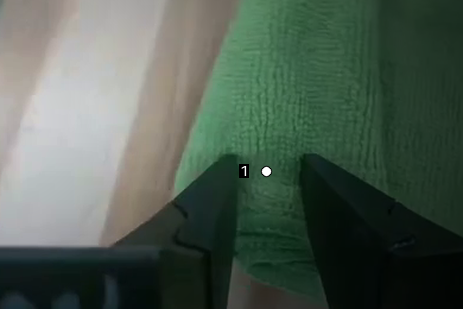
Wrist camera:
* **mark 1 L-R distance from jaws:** 1mm left
